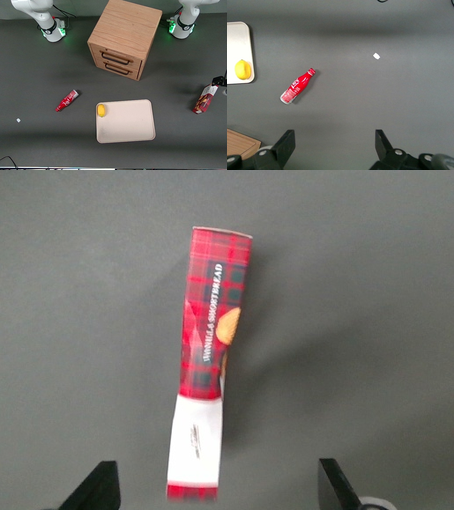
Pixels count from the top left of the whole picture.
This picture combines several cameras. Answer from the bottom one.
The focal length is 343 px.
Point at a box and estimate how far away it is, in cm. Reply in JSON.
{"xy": [209, 349], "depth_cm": 25.2}
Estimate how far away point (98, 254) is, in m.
0.312
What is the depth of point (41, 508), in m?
0.368
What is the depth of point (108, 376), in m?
0.340
